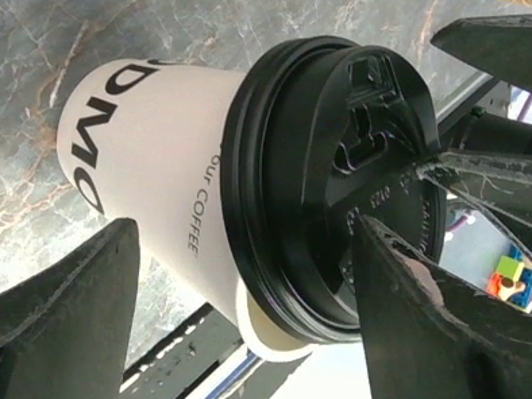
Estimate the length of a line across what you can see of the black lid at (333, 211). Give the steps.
Real size: about 8.1 cm
Edge pixels: (315, 37), (348, 340)
Size in the image = sqrt((348 - 315)^2 + (340 - 37)^2) = 305 px
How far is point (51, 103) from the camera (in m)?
0.217
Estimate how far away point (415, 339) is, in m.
0.090
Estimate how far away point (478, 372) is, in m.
0.066
